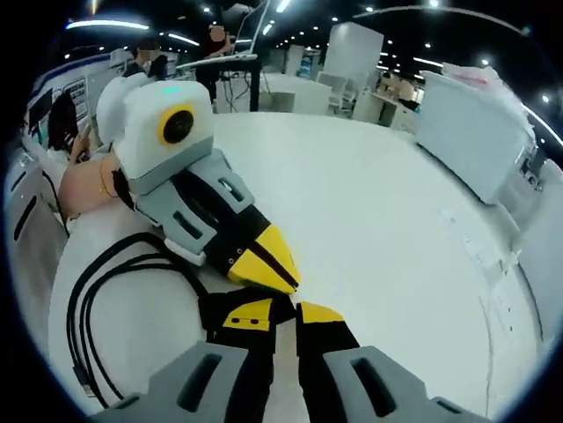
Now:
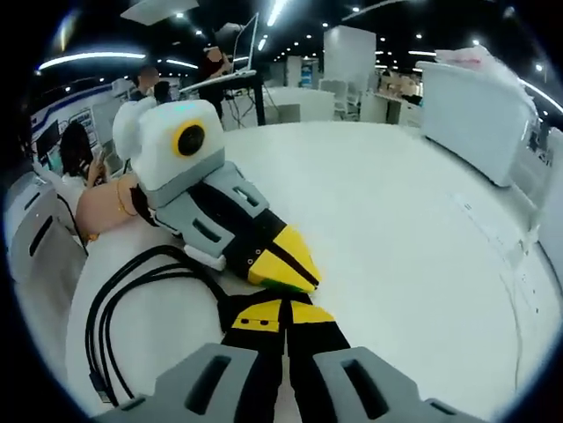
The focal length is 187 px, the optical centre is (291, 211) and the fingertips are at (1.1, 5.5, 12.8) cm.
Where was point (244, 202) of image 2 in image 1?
[229, 195]
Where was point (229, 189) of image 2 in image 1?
[214, 181]
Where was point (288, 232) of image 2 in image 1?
[271, 231]
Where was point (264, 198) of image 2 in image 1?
[249, 193]
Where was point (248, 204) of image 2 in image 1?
[233, 199]
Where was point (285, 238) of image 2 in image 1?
[268, 238]
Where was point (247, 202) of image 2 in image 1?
[232, 196]
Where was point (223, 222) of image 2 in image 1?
[206, 217]
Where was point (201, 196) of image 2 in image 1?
[185, 187]
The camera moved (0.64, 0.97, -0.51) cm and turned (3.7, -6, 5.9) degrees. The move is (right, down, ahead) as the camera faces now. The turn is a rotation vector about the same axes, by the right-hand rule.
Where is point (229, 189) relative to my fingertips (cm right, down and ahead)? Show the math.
In image 1: (214, 181)
Lens distortion: small
With the camera's turn undone = (214, 181) rotated by (-3.7, 6, -5.9) degrees = (235, 201)
Shift in y = 201 - 189 = 12 px
Pixels from centre = 201 - 211 = -10 px
Depth = (focal length × move down - pixels from centre × move ahead) / shift = (187 × 0.97 - (-10) × (-0.51)) / 12 = (181.39 - 5.1) / 12 = 176.29 / 12 = 14.7 cm
Right of the camera ≈ -5.1 cm
Down from the camera ≈ -1.8 cm
From the fingertips = (right, down, depth) - fingertips = (-5.1, -1.8, 14.7) - (1.1, 5.5, 12.8) = (-6.2, -7.3, 1.9) cm
Between the fingers? no
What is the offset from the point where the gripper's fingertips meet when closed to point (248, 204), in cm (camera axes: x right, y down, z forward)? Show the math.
In image 1: (233, 199)
Lens distortion: small
With the camera's turn undone = (233, 199) rotated by (-3.7, 6, -5.9) degrees = (254, 216)
Shift in y = 216 - 204 = 12 px
Pixels from centre = 216 - 211 = 5 px
Depth = (focal length × move down - pixels from centre × move ahead) / shift = (187 × 0.97 - 5 × (-0.51)) / 12 = (181.39 - (-2.55)) / 12 = 183.94 / 12 = 15.3 cm
Right of the camera = (x - centre x) × depth / focal length = (248 - 291) × 15.3 / 187 = -3.5 cm
Down from the camera = (y - centre y) × depth / focal length = (204 - 211) × 15.3 / 187 = -0.6 cm
From the fingertips = (right, down, depth) - fingertips = (-3.5, -0.6, 15.3) - (1.1, 5.5, 12.8) = (-4.6, -6.1, 2.5) cm
Between the fingers? no
